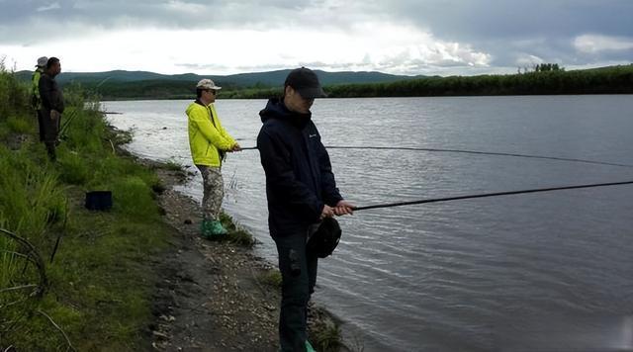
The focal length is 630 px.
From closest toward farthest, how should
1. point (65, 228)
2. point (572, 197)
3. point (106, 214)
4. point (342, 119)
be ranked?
point (65, 228)
point (106, 214)
point (572, 197)
point (342, 119)

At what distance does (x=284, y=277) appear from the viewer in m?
4.74

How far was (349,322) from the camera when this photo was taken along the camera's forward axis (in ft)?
22.8

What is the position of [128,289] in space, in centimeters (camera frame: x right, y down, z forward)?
(-171, 103, 573)

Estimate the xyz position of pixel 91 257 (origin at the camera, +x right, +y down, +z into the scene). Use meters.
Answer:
(-2.21, 0.80, 6.23)

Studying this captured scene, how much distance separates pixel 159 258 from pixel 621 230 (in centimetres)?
783

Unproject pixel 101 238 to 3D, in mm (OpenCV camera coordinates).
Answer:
(-2380, 695, 7004)

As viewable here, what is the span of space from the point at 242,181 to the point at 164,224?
341 inches

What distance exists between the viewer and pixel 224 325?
18.8 ft

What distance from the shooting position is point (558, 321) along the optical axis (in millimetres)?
6926

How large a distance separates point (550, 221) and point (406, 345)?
20.2 feet

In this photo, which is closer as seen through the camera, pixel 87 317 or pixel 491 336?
pixel 87 317

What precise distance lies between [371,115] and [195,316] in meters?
46.0

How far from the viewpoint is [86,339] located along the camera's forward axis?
14.7ft

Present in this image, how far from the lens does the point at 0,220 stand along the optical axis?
5043 millimetres

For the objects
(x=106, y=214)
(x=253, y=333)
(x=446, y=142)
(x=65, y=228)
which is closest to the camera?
(x=253, y=333)

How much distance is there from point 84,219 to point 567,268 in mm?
6449

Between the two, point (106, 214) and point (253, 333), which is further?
point (106, 214)

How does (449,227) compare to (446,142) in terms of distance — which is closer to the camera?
(449,227)

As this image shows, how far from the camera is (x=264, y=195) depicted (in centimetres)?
1490

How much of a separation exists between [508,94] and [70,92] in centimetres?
5786

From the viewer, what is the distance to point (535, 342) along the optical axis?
6.41m

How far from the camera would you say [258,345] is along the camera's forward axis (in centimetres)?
555
